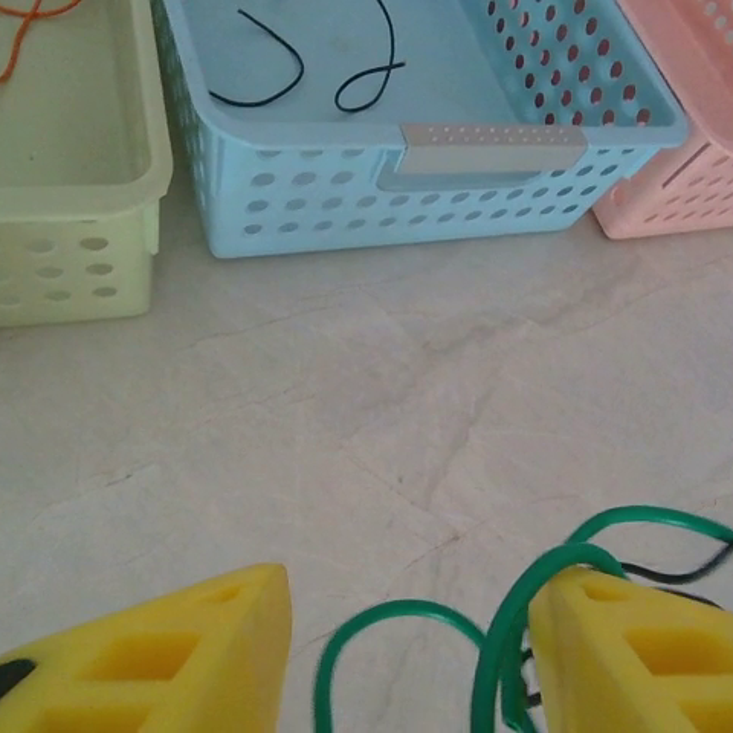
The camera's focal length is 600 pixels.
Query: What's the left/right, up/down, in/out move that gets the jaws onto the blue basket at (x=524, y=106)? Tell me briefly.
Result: It needs 6.9 cm right, 5.7 cm up and 30.7 cm forward.
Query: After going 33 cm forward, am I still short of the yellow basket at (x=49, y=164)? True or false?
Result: False
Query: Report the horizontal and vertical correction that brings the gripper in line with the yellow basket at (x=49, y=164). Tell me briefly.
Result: It needs 14.7 cm left and 4.1 cm up.
